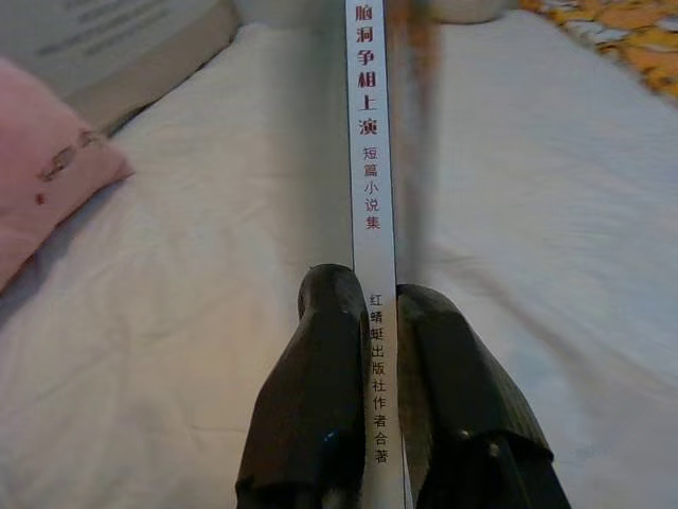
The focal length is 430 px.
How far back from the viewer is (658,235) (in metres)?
0.375

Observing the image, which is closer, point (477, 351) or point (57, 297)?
point (477, 351)

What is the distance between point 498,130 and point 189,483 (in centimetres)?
51.6

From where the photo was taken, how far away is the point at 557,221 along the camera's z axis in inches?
15.95

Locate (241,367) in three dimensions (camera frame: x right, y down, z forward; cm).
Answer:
(-7.2, 7.9, 30.7)

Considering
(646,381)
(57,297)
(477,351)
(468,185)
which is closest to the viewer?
(477,351)

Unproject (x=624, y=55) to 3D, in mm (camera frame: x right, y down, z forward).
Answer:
(462, -329, 707)

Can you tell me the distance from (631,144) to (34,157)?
0.640 metres

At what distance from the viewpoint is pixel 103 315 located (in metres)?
0.357

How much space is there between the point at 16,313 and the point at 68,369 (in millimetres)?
90

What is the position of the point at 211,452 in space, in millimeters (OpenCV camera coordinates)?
(-83, 124, 272)

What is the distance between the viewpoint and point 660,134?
514 mm

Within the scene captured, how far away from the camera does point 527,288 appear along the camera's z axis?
1.116 ft

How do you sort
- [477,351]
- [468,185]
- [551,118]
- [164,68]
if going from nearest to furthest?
[477,351], [468,185], [551,118], [164,68]

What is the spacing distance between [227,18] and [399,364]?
3.968 ft

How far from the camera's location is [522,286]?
1.120 ft

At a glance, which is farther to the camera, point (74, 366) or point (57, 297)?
point (57, 297)

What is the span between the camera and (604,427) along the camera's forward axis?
0.838 ft

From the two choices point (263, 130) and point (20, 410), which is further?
point (263, 130)

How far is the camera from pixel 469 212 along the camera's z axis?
1.400ft

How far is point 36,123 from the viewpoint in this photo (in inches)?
16.90

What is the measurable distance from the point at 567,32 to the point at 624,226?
65.5 centimetres

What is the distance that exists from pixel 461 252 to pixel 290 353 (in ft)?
1.080
